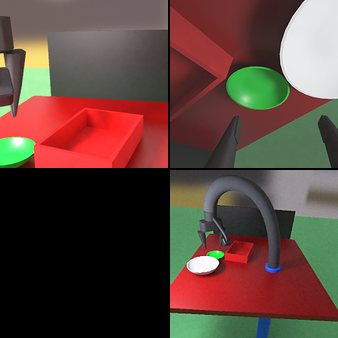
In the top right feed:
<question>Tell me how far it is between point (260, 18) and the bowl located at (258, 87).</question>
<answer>It comes to 11.9 cm.</answer>
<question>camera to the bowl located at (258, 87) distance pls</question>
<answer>Approximately 24.7 cm.</answer>
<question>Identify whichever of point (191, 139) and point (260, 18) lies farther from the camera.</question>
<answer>Point (191, 139).</answer>
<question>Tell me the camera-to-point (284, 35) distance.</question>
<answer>13.3 cm, roughly.</answer>
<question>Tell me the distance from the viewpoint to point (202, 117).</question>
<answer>Approximately 34.9 cm.</answer>
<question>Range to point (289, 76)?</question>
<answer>It's 17.6 cm away.</answer>
